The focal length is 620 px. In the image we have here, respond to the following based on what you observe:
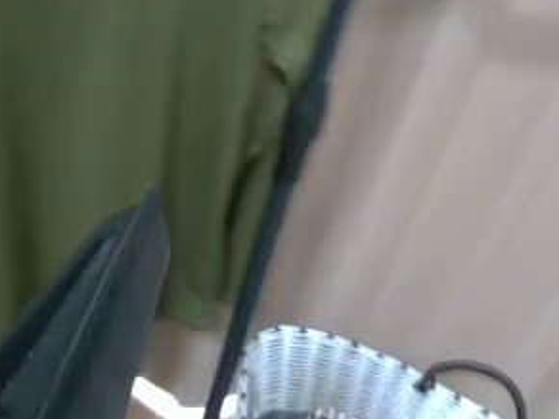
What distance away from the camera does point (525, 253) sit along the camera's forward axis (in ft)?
3.147

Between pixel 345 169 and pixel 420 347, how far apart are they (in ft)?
1.363

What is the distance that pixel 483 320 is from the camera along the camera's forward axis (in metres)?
1.047

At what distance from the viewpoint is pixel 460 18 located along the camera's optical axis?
2.347 ft

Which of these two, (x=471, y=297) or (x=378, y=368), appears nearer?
(x=378, y=368)

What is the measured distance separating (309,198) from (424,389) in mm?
298

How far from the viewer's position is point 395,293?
0.988 m

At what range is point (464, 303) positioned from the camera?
101.7 centimetres

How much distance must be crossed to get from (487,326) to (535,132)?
0.386 metres

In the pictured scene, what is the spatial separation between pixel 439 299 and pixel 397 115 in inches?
14.21

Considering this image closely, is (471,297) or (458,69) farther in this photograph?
(471,297)

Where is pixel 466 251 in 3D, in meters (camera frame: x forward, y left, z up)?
(0.948, -0.291, -0.065)

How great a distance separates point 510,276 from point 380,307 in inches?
8.63

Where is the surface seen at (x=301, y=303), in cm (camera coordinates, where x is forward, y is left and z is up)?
(97.9, -3.7, -14.8)

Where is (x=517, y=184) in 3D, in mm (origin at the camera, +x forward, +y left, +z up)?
(878, -346, 36)

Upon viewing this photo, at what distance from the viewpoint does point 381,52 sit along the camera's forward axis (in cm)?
73.6

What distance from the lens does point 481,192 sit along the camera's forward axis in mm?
880

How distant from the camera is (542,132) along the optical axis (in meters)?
0.824

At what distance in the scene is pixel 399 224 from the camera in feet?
2.953

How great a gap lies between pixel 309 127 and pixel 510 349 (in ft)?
2.568
